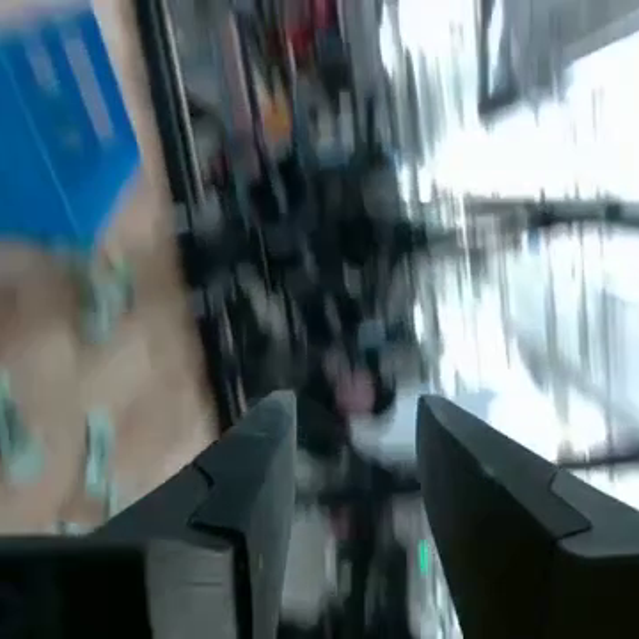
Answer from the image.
Prompt: Work out how far the blue basket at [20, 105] is from the camera's viewpoint. Tell me briefly.
Response: Roughly 271mm from the viewpoint.

Prompt: vertical distance from gripper axis to the blue basket (gripper frame)? Tell me briefly.
Response: Nudge it 61mm up.

Prompt: Is the blue basket leftwards compared to the claw? (Y/N)
Response: Y.

